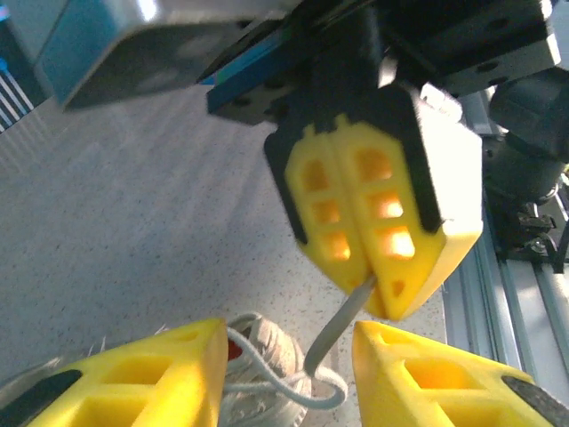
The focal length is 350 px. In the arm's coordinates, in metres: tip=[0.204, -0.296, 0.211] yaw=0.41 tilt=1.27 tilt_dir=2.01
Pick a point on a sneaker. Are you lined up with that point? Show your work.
Sneaker: at (265, 408)
Going straight down, the gripper lands at: (295, 370)
Error right in the image ~ -0.029 m
Error up in the image ~ 0.027 m (measured parallel to the ground, though from here the point appears below the landing spot)
Image right, in the arm's axes = (cos(yaw), sin(yaw)) = (cos(0.41), sin(0.41)) = (0.917, 0.399)
Image up, in the arm's axes = (-sin(yaw), cos(yaw)) = (-0.399, 0.917)
Move = error right * image right + error up * image up = -0.029 * (0.917, 0.399) + 0.027 * (-0.399, 0.917) = (-0.037, 0.013) m
Target = tip + move = (0.204, -0.296) + (-0.037, 0.013) = (0.167, -0.283) m
Length of the move = sqrt((-0.037)**2 + 0.013**2) = 0.039 m
Lined up (within 0.02 m)? 0.039 >= 0.02, so no
